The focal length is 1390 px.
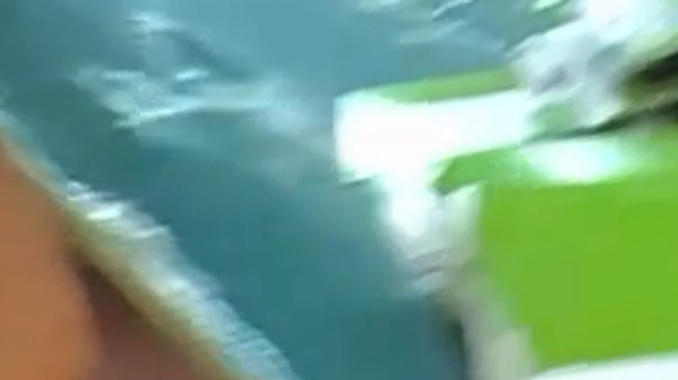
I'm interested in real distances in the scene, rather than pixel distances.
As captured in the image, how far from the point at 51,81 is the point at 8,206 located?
2.429 ft

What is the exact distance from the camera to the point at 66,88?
0.915 meters

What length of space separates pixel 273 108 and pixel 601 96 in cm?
21.0

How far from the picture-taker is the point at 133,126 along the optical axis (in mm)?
917

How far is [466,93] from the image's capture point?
2.602 feet

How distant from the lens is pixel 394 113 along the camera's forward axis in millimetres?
822

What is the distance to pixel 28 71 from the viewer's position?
3.054 ft

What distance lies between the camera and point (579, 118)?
76.2cm

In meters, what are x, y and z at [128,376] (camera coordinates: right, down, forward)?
(-0.261, 0.232, 1.747)

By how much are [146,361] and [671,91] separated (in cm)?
110.9

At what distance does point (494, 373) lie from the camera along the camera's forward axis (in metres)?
0.550

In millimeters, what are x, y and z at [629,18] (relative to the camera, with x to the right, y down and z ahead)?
(156, -92, 746)

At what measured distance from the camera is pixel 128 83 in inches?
35.12

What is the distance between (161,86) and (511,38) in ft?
0.727

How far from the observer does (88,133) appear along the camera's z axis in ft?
3.094

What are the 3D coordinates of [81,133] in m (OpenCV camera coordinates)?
(-0.171, -0.037, 0.945)
